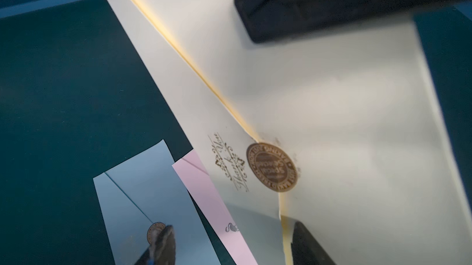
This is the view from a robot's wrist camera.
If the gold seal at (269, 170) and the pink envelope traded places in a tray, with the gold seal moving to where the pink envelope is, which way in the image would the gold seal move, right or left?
left

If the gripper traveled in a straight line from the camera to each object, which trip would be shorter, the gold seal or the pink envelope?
the gold seal

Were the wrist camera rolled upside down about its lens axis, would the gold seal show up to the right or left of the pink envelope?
left

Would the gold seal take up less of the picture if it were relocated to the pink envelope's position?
yes

